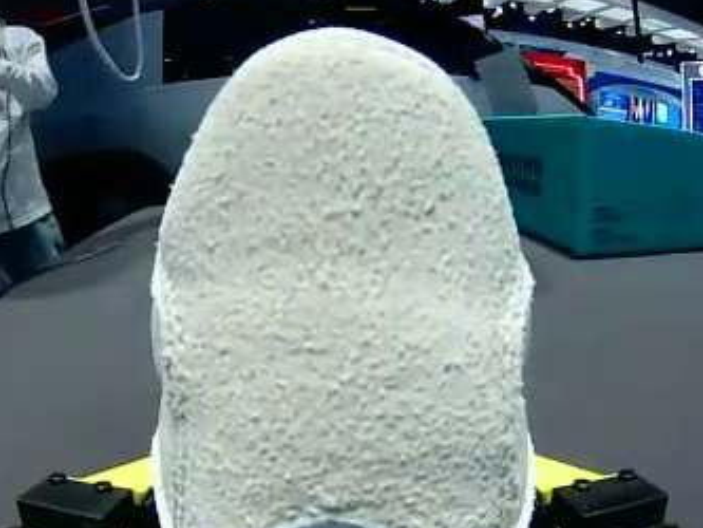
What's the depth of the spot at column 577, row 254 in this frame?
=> 0.403 meters
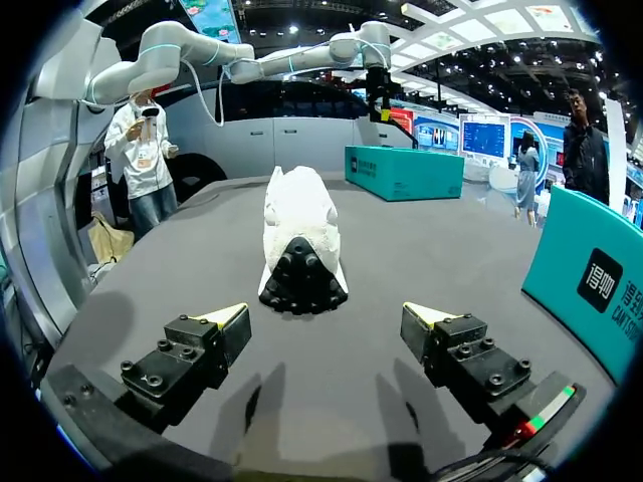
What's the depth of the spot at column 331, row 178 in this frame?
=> 0.896 meters
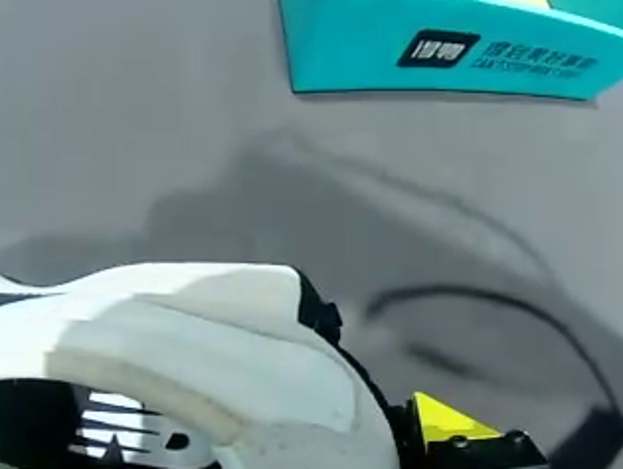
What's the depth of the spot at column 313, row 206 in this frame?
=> 0.339 meters
